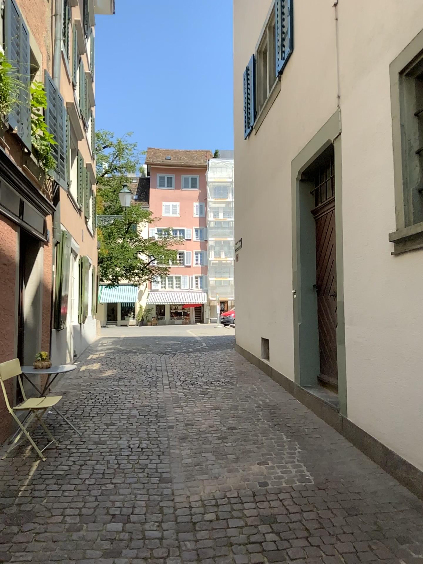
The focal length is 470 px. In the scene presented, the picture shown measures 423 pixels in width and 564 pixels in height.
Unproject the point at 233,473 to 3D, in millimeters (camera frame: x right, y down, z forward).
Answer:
(166, 1516, 3686)

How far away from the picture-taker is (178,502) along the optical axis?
10.6 ft

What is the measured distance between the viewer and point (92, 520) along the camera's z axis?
116 inches

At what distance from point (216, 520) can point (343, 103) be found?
150 inches

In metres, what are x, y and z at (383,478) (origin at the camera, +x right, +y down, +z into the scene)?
(1.29, 1.50, 3.56)

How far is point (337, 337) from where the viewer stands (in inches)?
184

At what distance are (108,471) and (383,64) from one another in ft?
12.8

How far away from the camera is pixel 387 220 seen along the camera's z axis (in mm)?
3617

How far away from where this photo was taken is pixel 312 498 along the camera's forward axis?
3.23 metres

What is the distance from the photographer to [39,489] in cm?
338

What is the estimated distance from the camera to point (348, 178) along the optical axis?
14.8ft

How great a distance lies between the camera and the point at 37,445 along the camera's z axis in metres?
4.30

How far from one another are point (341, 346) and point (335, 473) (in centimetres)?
134

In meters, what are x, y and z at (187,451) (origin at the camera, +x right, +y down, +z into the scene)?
(-0.22, 1.52, 4.18)

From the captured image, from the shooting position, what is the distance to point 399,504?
3121 millimetres

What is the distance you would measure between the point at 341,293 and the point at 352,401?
1.03m
